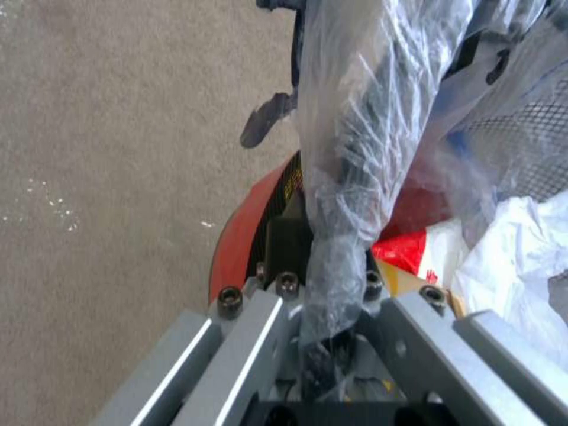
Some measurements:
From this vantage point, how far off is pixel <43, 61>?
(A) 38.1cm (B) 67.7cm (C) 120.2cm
A
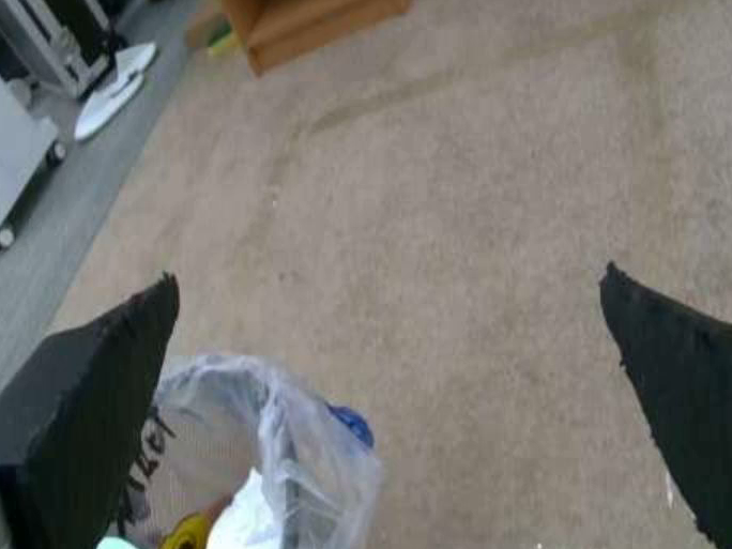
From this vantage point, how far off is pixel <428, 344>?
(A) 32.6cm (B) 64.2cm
B
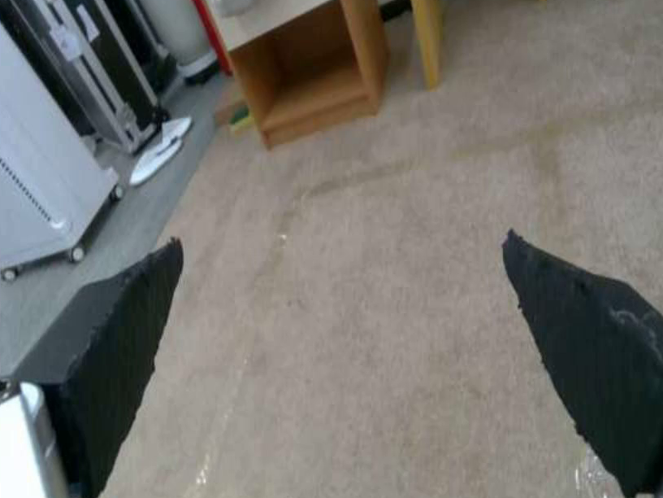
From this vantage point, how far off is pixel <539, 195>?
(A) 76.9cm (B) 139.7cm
A
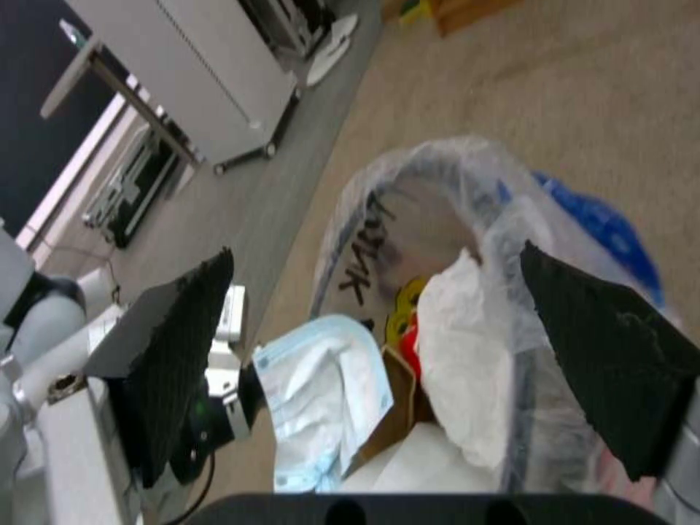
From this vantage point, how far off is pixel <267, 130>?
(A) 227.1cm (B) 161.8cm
B
